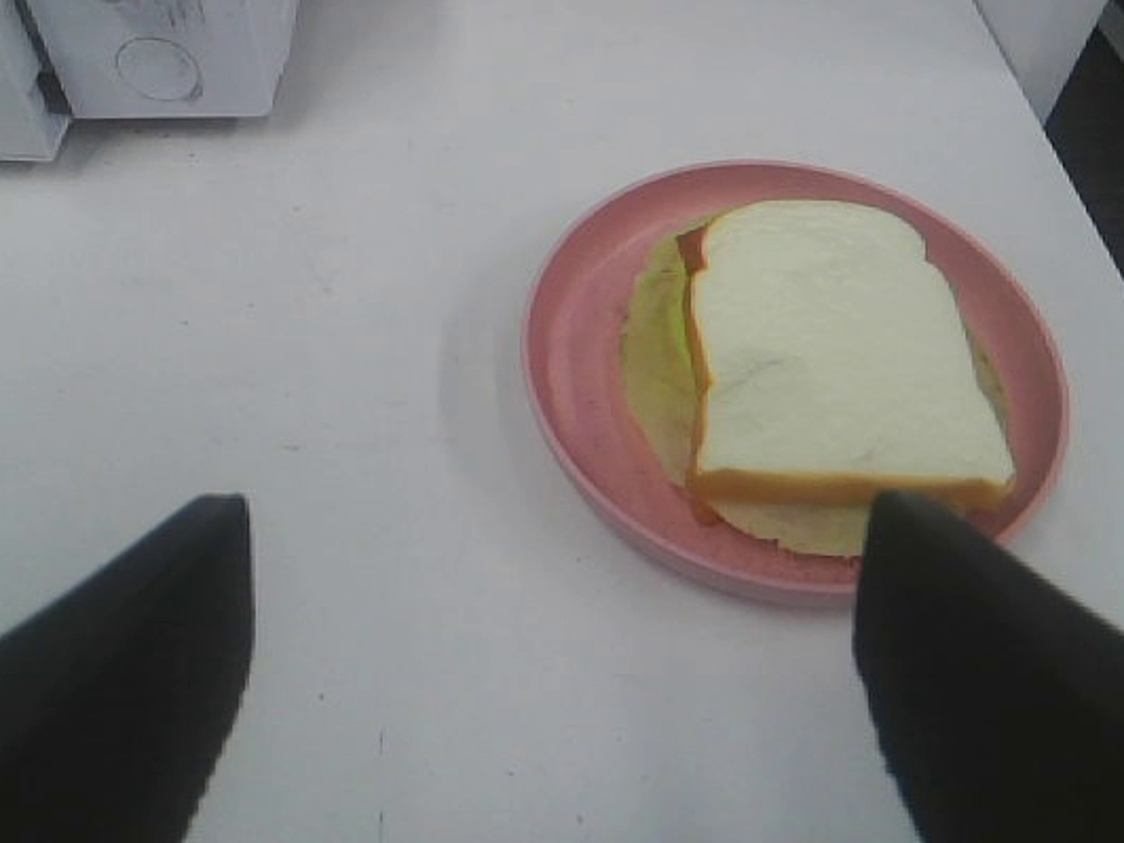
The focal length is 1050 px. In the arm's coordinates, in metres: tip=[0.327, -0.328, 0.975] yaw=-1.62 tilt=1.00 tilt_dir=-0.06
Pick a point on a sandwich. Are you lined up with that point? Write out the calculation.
Sandwich: at (835, 347)
Spot straight below the gripper: below the image
Offset right in the image ~ 0.112 m
Offset up in the image ~ 0.167 m
Image right, in the arm's axes = (cos(yaw), sin(yaw)) = (cos(-1.62), sin(-1.62)) = (-0.049, -0.999)
Image up, in the arm's axes = (-sin(yaw), cos(yaw)) = (0.999, -0.049)
Move = offset right * image right + offset up * image up = 0.112 * (-0.049, -0.999) + 0.167 * (0.999, -0.049) = (0.161, -0.120) m
Goal = tip + move = (0.327, -0.328) + (0.161, -0.120) = (0.488, -0.448) m
Length of the move = sqrt(0.161**2 + (-0.120)**2) = 0.201 m
Lined up (within 0.02 m)? 0.201 >= 0.02, so no
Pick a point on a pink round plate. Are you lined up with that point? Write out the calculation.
Pink round plate: at (579, 360)
Spot straight below the gripper: below the image
Offset right in the image ~ 0.022 m
Offset up in the image ~ 0.188 m
Image right, in the arm's axes = (cos(yaw), sin(yaw)) = (cos(-1.62), sin(-1.62)) = (-0.049, -0.999)
Image up, in the arm's axes = (-sin(yaw), cos(yaw)) = (0.999, -0.049)
Move = offset right * image right + offset up * image up = 0.022 * (-0.049, -0.999) + 0.188 * (0.999, -0.049) = (0.187, -0.031) m
Goal = tip + move = (0.327, -0.328) + (0.187, -0.031) = (0.514, -0.359) m
Length of the move = sqrt(0.187**2 + (-0.031)**2) = 0.190 m
Lined up (within 0.02 m)? 0.190 >= 0.02, so no
